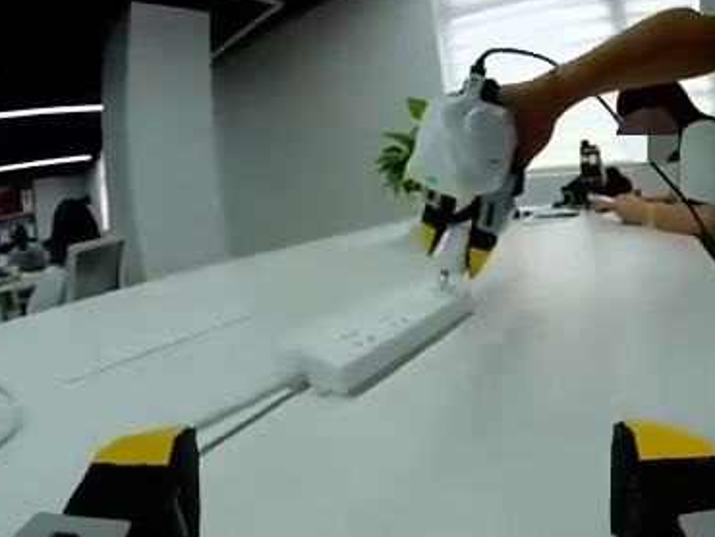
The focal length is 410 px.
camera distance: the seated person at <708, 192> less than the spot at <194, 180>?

Yes

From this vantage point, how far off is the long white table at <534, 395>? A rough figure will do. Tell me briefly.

Around 236 millimetres.

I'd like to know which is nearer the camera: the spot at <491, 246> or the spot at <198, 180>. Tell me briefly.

The spot at <491, 246>, by the look of it.

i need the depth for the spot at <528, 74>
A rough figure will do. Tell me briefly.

Roughly 2080 millimetres from the viewpoint.

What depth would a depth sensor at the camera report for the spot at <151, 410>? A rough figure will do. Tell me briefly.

Somewhere near 282 millimetres.

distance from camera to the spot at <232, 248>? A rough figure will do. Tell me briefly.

4039 millimetres from the camera.

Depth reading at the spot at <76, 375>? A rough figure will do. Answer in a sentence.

The spot at <76, 375> sits about 358 millimetres away.

